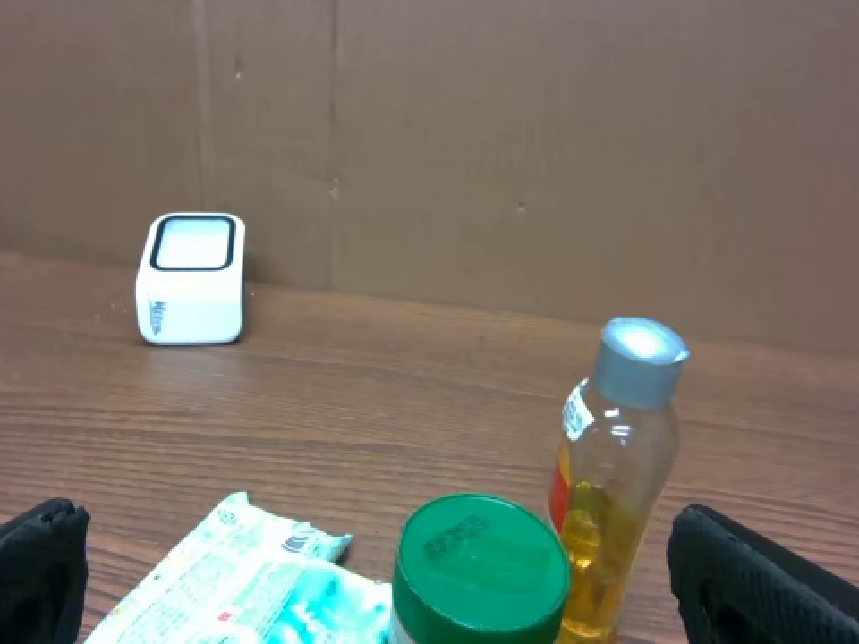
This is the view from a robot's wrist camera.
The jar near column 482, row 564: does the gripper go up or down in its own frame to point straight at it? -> down
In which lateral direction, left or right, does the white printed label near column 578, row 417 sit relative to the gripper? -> right
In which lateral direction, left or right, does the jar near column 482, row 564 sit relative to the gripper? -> right
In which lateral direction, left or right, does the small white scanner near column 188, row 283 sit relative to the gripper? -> left
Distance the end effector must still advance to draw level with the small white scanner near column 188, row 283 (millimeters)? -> 395
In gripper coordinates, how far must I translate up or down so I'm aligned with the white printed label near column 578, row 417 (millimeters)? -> down: 59
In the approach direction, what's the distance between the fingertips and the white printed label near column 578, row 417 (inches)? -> 5
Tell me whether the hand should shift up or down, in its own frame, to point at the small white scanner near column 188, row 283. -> down
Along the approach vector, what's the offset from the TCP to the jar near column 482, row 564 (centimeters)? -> 8
